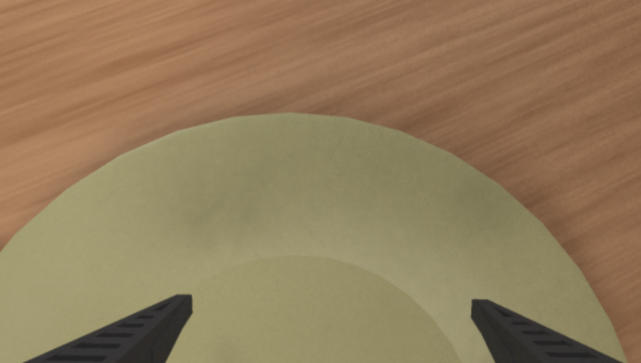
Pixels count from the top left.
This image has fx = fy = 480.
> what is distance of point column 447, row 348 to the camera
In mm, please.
around 184 millimeters
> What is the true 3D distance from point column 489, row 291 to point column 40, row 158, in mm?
around 179 millimeters
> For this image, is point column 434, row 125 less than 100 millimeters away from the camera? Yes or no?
no
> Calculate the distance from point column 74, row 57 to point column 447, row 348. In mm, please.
around 188 millimeters
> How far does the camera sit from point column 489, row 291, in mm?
around 182 millimeters
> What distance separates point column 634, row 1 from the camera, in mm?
around 230 millimeters
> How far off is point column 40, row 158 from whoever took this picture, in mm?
around 187 millimeters
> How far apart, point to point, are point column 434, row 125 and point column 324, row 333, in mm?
around 97 millimeters
